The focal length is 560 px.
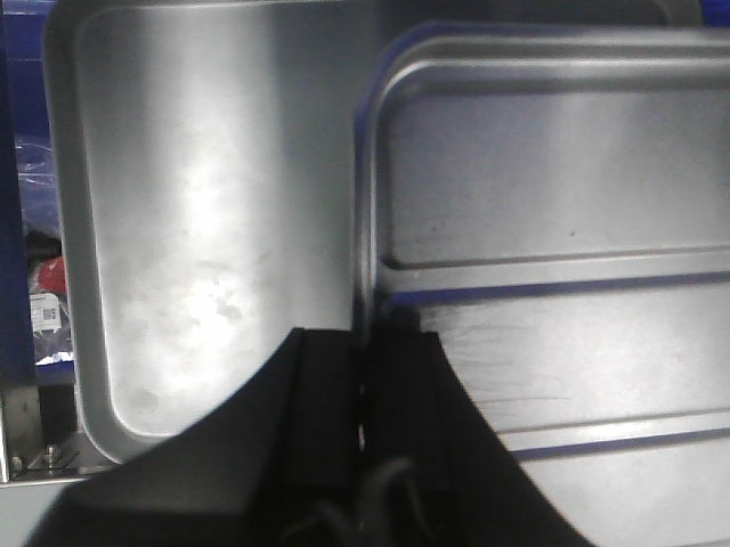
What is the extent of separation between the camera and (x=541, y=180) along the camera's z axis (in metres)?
0.13

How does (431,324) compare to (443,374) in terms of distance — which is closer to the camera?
(443,374)

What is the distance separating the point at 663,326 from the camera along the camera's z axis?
5.56 inches

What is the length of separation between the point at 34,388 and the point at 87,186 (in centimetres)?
11.6

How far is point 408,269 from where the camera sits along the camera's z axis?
0.12m

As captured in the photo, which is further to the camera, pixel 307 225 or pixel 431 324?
pixel 307 225

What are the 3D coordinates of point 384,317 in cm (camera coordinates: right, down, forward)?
(0.7, 1.5, 12.2)

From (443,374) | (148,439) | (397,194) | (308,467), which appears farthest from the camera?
(148,439)

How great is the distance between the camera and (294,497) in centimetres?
7.2

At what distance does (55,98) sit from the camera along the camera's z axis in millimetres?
264

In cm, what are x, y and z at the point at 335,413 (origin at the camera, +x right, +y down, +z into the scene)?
(-0.3, 2.6, 8.7)

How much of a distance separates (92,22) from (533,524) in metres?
0.28

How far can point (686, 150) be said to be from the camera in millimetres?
133

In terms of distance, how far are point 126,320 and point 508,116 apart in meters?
0.22

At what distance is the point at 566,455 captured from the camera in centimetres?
14.5

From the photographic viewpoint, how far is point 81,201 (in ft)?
0.89

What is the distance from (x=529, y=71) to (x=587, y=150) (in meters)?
0.03

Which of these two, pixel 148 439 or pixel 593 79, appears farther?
pixel 148 439

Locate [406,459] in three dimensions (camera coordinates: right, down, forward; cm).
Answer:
(0.7, 2.8, 7.4)

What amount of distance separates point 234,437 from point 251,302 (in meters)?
0.21

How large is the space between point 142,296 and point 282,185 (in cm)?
8.9

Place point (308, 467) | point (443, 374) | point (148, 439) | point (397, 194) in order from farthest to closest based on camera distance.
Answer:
point (148, 439), point (397, 194), point (443, 374), point (308, 467)

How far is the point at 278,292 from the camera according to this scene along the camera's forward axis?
28.1 centimetres
